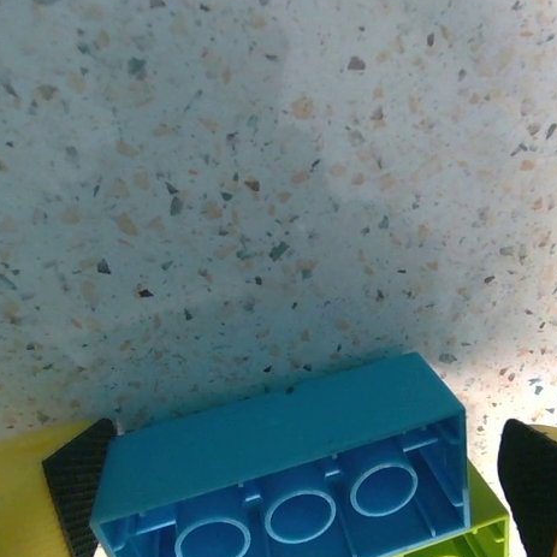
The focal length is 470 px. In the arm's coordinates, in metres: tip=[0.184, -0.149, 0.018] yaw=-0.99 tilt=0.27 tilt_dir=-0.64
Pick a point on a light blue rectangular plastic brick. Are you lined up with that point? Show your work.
Light blue rectangular plastic brick: at (279, 456)
Spot straight below the gripper: (309, 446)
Gap right in the picture ≈ -0.008 m
Gap up in the picture ≈ 0.009 m (measured parallel to the ground, though from here the point appears below the landing spot)
Picture right, in the arm's axes = (cos(yaw), sin(yaw)) = (cos(-0.99), sin(-0.99)) = (0.549, -0.836)
Picture up, in the arm's axes = (-sin(yaw), cos(yaw)) = (0.836, 0.549)
Move = gap right * picture right + gap up * picture up = -0.008 * (0.549, -0.836) + 0.009 * (0.836, 0.549) = (0.003, 0.012) m
Goal = tip + move = (0.184, -0.149) + (0.003, 0.012) = (0.187, -0.137) m
Distance to move = sqrt(0.003^2 + 0.012^2) = 0.012 m
Lined up (within 0.02 m)? 0.012 < 0.02, so yes
